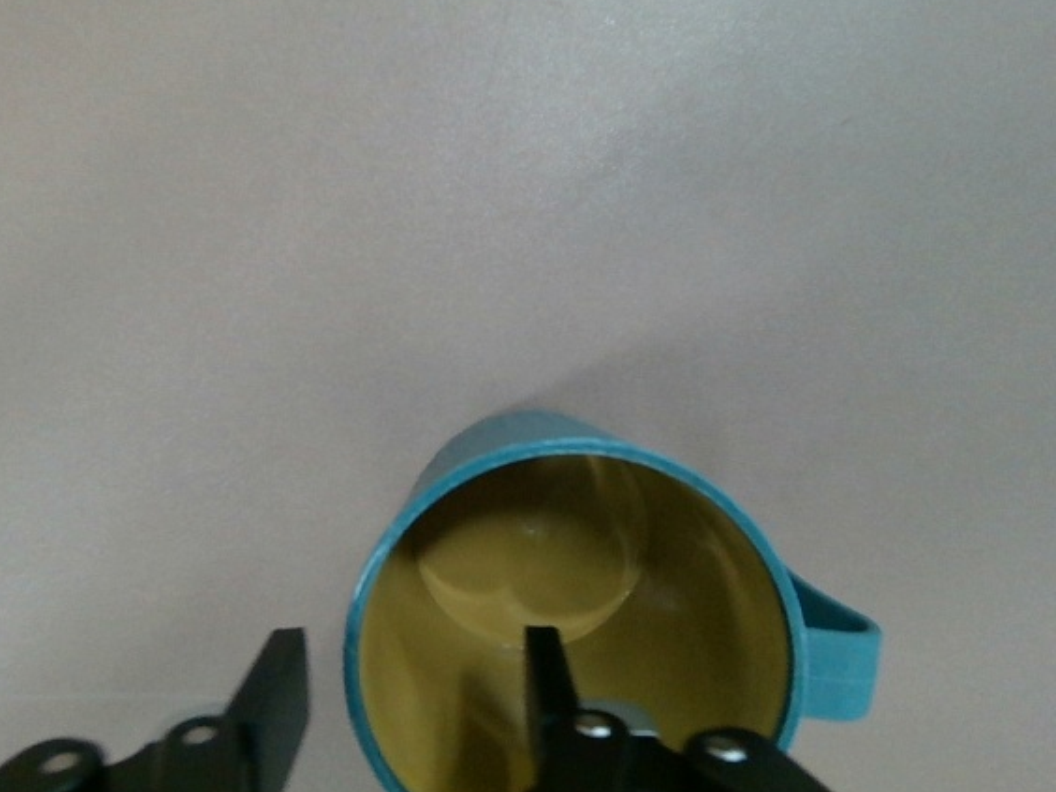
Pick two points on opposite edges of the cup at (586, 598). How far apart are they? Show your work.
Real size ≈ 9.1 cm
Opposite edges: (346, 679), (767, 539)
Size in pixels = √((767 - 346)² + (679 - 539)²) = 444 px
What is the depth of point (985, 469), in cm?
22.0
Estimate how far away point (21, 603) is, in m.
0.235
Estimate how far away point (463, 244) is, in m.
0.220
